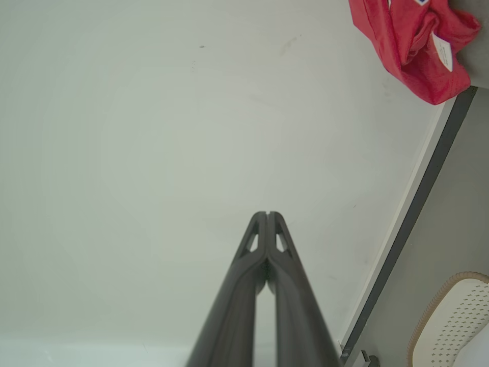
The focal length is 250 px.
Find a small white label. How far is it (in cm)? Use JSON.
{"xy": [442, 46], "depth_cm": 20.7}
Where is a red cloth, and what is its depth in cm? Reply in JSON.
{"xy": [399, 24], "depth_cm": 23.0}
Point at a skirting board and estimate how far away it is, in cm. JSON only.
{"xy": [451, 111], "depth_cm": 54.8}
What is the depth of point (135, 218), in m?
0.661
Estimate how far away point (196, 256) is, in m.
0.733
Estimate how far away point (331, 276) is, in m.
0.794
